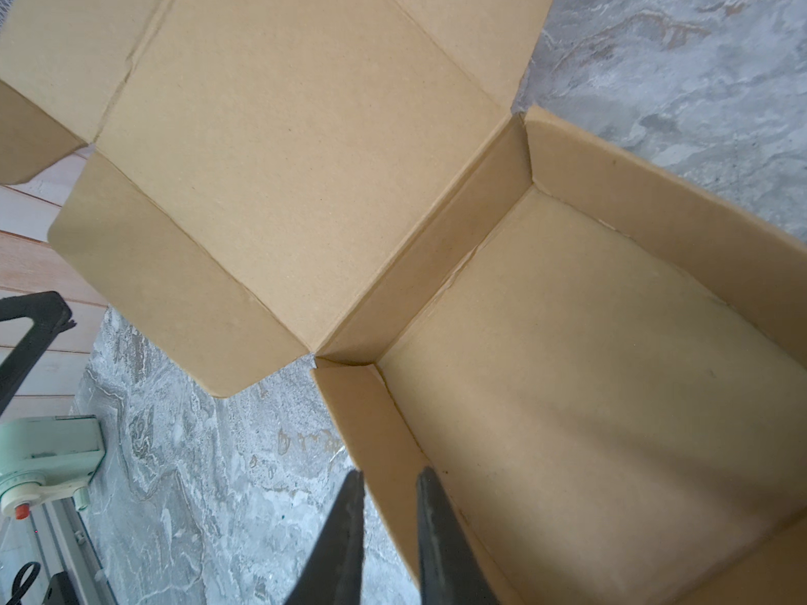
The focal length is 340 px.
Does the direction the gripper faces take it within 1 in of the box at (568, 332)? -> Nope.
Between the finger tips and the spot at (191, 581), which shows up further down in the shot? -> The spot at (191, 581).
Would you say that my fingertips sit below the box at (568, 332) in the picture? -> Yep.
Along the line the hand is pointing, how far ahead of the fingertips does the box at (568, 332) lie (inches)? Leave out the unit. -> 3.1
